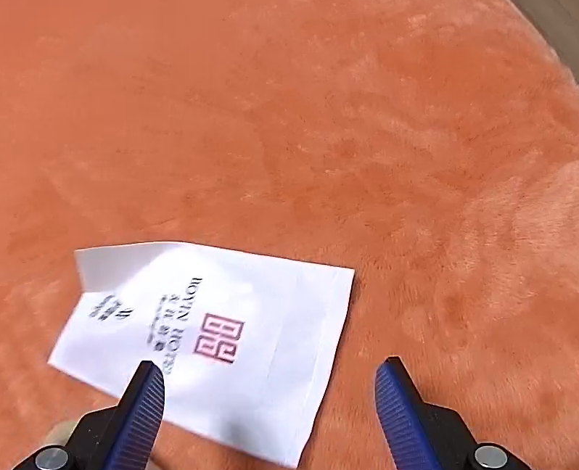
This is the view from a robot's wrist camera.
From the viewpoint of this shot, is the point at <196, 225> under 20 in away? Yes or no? yes
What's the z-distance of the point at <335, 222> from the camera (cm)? From where the picture was taken, the point at <335, 222> is about 17 cm away.
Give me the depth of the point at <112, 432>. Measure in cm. The camera sees the point at <112, 432> at a depth of 8 cm.
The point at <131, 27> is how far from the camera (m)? Along the camera's viewing axis, the point at <131, 27> is 0.32 m out.
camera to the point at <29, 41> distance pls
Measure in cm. Along the camera's viewing axis, the point at <29, 41> is 40 cm out.
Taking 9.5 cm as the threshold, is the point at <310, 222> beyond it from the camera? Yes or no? yes
